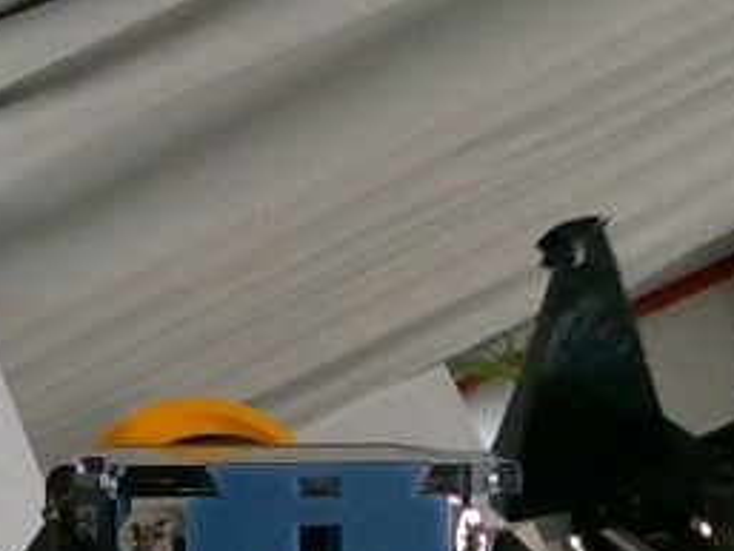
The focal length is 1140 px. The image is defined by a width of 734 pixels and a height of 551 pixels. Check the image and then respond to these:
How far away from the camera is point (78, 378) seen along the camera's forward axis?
122.3cm

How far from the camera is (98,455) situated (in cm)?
9.0

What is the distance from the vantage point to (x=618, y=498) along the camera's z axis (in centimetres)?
25.8

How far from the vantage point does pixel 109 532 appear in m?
0.085

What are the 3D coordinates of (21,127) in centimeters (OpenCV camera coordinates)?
(-24.5, -10.6, 78.3)

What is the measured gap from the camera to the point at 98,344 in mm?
1147

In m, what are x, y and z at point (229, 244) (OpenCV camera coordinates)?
(-0.126, -0.029, 1.040)

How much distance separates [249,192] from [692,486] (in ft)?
2.427

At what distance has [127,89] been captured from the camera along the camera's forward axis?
79.1 centimetres

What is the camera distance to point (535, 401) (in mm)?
258

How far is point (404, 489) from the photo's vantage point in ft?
0.286

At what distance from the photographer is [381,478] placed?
8.7 cm

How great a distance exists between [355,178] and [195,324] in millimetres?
320

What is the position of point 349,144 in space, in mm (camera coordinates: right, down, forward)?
(-17, -110, 976)
